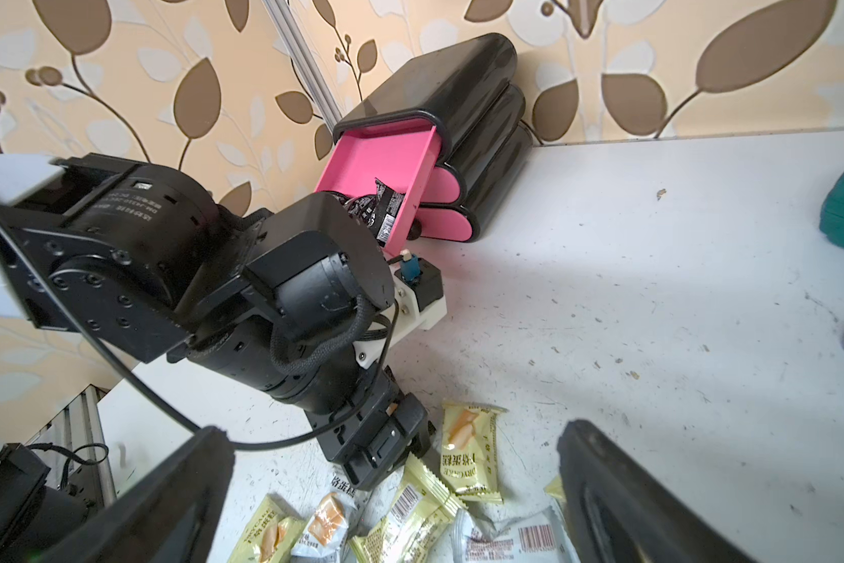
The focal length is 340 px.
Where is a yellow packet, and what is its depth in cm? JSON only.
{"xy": [470, 456], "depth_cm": 26.7}
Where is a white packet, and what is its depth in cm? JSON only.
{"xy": [321, 542], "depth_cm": 26.0}
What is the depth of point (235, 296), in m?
0.17
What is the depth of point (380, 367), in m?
0.24
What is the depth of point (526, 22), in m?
0.49
